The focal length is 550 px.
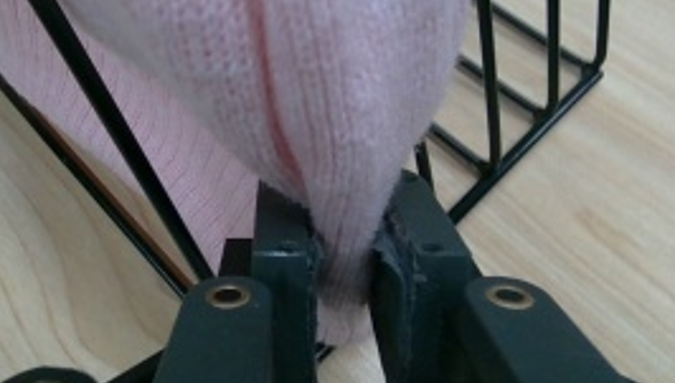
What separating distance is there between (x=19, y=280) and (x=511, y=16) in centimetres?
19.2

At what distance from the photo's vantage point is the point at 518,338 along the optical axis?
6.4 cm

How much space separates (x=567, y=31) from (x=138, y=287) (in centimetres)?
18.0

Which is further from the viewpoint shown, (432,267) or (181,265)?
(181,265)

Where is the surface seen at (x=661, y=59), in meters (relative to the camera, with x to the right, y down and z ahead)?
(0.120, -0.049, 0.213)

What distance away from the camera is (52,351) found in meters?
0.140

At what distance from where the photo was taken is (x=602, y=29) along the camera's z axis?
0.630 feet

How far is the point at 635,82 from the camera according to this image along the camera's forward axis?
0.678ft

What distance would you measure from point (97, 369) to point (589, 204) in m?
0.152

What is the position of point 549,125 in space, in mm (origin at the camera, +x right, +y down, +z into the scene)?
(70, -22, 190)

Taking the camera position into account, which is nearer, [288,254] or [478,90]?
[288,254]

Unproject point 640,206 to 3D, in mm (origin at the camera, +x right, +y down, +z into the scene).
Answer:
(94, 5, 180)

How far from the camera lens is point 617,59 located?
0.211 m

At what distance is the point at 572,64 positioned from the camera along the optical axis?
206mm

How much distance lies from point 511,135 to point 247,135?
130 mm

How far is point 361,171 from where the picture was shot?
3.23 inches

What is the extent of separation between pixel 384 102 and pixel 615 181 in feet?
0.441

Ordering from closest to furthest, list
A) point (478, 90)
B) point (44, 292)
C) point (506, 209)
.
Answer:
point (44, 292) < point (506, 209) < point (478, 90)

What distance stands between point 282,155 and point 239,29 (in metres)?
0.021

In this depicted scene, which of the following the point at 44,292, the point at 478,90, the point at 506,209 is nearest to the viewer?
the point at 44,292

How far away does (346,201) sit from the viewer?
0.085m

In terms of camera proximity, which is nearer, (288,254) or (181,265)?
(288,254)

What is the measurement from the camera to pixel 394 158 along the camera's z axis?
3.30 inches
